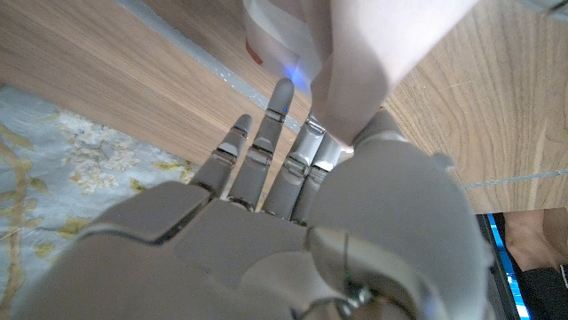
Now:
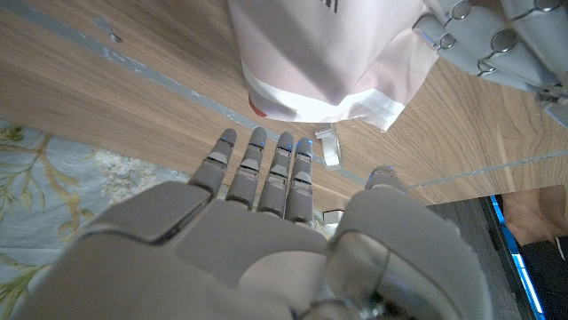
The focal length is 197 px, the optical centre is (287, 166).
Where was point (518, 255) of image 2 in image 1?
[515, 281]
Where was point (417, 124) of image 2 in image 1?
[450, 109]
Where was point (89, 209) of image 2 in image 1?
[41, 179]
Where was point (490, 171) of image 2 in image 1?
[515, 181]
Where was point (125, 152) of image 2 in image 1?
[97, 118]
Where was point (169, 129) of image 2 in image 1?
[148, 89]
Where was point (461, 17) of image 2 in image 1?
out of view
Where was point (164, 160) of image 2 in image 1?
[144, 133]
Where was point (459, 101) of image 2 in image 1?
[511, 80]
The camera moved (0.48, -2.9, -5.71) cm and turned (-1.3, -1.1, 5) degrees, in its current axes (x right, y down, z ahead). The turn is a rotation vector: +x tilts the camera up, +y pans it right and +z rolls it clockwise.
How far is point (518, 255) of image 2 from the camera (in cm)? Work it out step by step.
Match in image 1: (515, 281)
Lens distortion: small, but non-square pixels can throw off triangulation
Estimated depth ~ 127.5 cm
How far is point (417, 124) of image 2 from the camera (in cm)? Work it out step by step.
Match in image 1: (450, 109)
Lens distortion: small
With the camera's turn undone = (450, 109) rotated by (1.3, 1.1, -5) degrees = (452, 89)
Shift in x = 452 - 417 = 35 px
Pixels from centre = 452 - 287 = 165 px
Depth = (focal length * move right - pixels from centre * move ahead) / shift = (197 * 0.48 - 165 * (-5.71)) / 35 = (94.56 - (-942.15)) / 35 = 1036.71 / 35 = 29.6 cm
